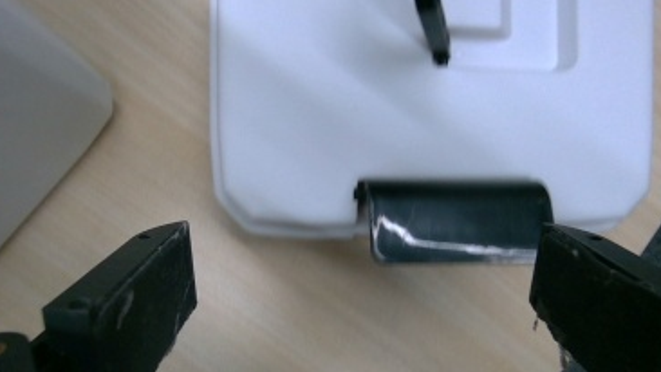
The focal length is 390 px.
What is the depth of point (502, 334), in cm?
18.1
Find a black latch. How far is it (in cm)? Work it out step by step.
Pixel: (456, 221)
Endpoints: (369, 222), (551, 222)
Size in the image = 551 - 369 = 182 px
Physical size: about 6.6 cm
Depth = focal length * physical size / size in the image = 390 * 6.6 / 182 = 14.1 cm
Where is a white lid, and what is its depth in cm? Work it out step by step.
Pixel: (325, 112)
Endpoints: (210, 117), (651, 117)
Size in the image = 651 - 210 = 441 px
Physical size: about 17.9 cm
Depth = focal length * physical size / size in the image = 390 * 17.9 / 441 = 15.8 cm
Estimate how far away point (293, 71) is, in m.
0.149
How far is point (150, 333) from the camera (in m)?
0.075
